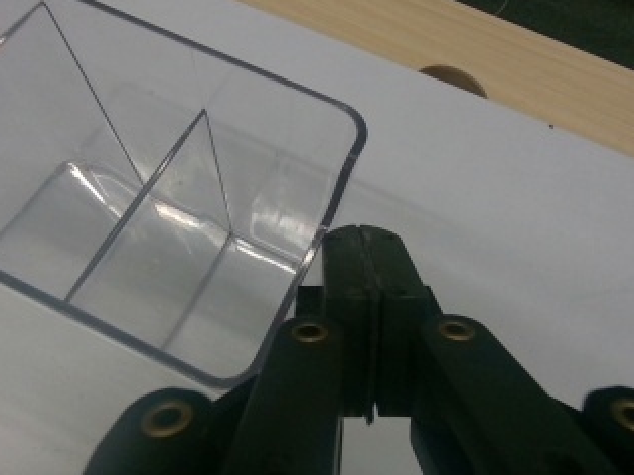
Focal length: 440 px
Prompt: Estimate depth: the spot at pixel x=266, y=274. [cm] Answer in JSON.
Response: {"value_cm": 18}

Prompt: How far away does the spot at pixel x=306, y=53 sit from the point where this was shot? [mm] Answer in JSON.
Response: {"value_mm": 237}

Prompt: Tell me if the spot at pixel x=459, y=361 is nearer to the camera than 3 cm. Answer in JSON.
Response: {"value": false}

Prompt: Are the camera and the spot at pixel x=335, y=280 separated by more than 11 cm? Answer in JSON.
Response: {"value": false}

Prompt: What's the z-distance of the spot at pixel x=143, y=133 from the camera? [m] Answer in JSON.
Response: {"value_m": 0.21}

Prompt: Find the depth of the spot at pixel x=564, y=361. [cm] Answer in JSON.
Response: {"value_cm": 18}

